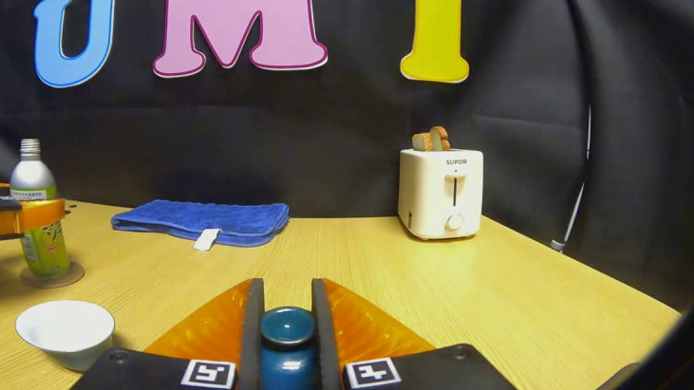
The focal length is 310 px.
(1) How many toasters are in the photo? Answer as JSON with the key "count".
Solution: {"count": 1}
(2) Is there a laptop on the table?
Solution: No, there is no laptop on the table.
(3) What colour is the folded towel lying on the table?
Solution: The folded towel is blue.
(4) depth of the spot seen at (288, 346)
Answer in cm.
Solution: 9.8 centimeters.
